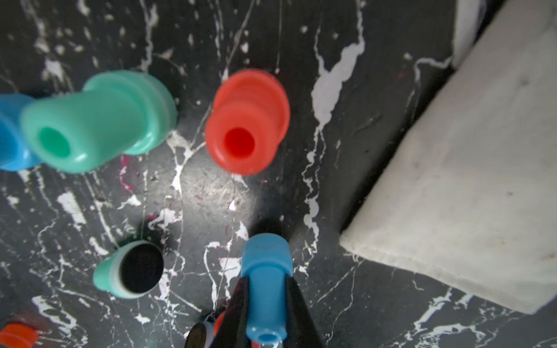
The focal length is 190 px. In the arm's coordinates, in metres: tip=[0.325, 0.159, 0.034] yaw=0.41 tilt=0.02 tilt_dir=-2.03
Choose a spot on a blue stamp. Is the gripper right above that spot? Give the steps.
Blue stamp: at (267, 256)
Where the gripper would land: (271, 287)
Error right in the image ≈ -0.002 m
Error up in the image ≈ 0.015 m
Image right, in the arm's axes = (cos(yaw), sin(yaw)) = (cos(0.41), sin(0.41)) = (0.917, 0.399)
Image up, in the arm's axes = (-sin(yaw), cos(yaw)) = (-0.399, 0.917)
Move = error right × image right + error up × image up = -0.002 × (0.917, 0.399) + 0.015 × (-0.399, 0.917) = (-0.008, 0.013) m
Target = tip + move = (0.325, 0.159) + (-0.008, 0.013) = (0.317, 0.172) m
Length of the move = √((-0.008)² + 0.013²) = 0.015 m
Lined up (within 0.02 m)? 0.015 < 0.02, so yes
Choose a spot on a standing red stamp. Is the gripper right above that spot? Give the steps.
Standing red stamp: at (247, 121)
Where the gripper would land: (271, 287)
Error right in the image ≈ -0.005 m
Error up in the image ≈ 0.079 m
Image right, in the arm's axes = (cos(yaw), sin(yaw)) = (cos(0.41), sin(0.41)) = (0.917, 0.399)
Image up, in the arm's axes = (-sin(yaw), cos(yaw)) = (-0.399, 0.917)
Move = error right × image right + error up × image up = -0.005 × (0.917, 0.399) + 0.079 × (-0.399, 0.917) = (-0.036, 0.070) m
Target = tip + move = (0.325, 0.159) + (-0.036, 0.070) = (0.289, 0.229) m
Length of the move = √((-0.036)² + 0.070²) = 0.079 m
Lined up (within 0.02 m)? 0.079 ≥ 0.02, so no
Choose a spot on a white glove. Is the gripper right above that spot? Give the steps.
White glove: at (452, 180)
Where the gripper would land: (271, 287)
Error right in the image ≈ 0.079 m
Error up in the image ≈ 0.049 m
Image right, in the arm's axes = (cos(yaw), sin(yaw)) = (cos(0.41), sin(0.41)) = (0.917, 0.399)
Image up, in the arm's axes = (-sin(yaw), cos(yaw)) = (-0.399, 0.917)
Move = error right × image right + error up × image up = 0.079 × (0.917, 0.399) + 0.049 × (-0.399, 0.917) = (0.053, 0.076) m
Target = tip + move = (0.325, 0.159) + (0.053, 0.076) = (0.378, 0.235) m
Length of the move = √(0.053² + 0.076²) = 0.093 m
Lined up (within 0.02 m)? 0.093 ≥ 0.02, so no
